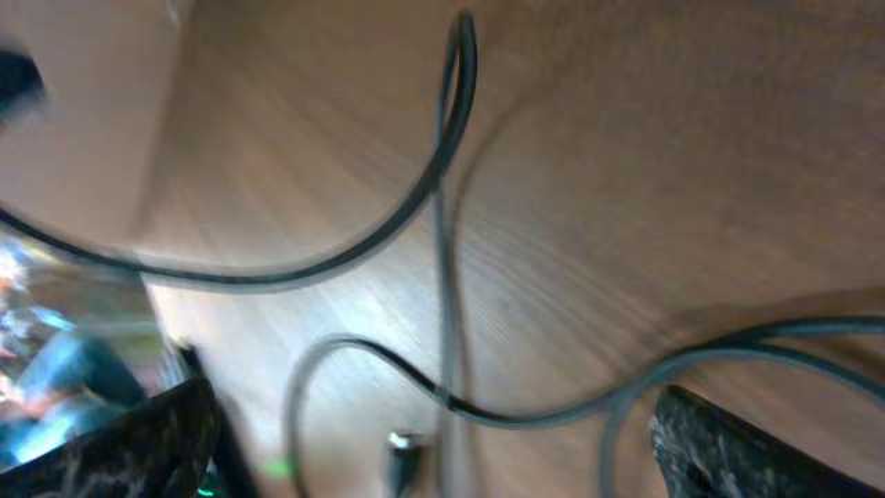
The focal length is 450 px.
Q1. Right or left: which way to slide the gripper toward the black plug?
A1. For the black plug, it's left.

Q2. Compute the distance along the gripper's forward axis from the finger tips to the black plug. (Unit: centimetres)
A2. Still 13.3 cm.

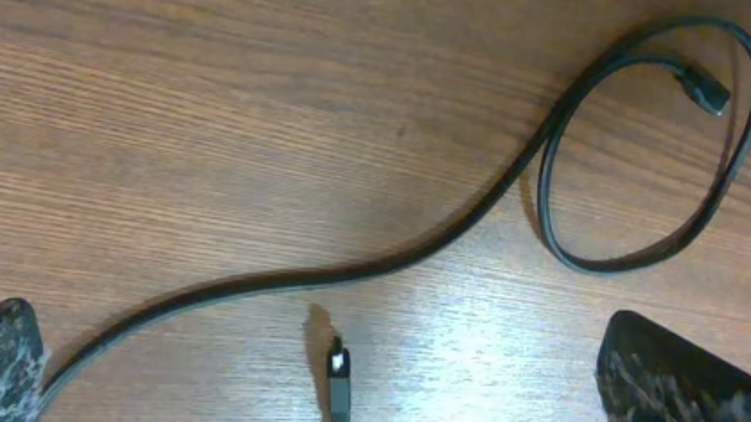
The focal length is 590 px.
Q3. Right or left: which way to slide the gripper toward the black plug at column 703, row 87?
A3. For the black plug at column 703, row 87, it's right.

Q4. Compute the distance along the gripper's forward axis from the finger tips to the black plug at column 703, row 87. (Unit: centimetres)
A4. Still 22.9 cm.

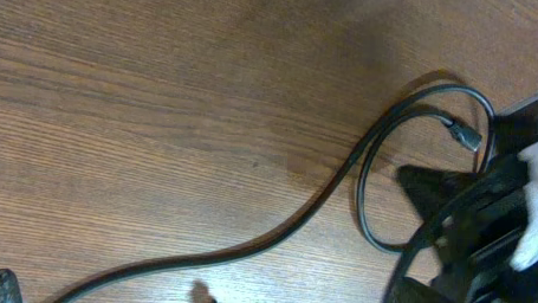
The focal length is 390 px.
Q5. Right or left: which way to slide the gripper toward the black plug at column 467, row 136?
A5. For the black plug at column 467, row 136, it's right.

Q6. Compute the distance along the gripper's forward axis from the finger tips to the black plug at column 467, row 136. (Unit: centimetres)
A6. Still 23.2 cm.

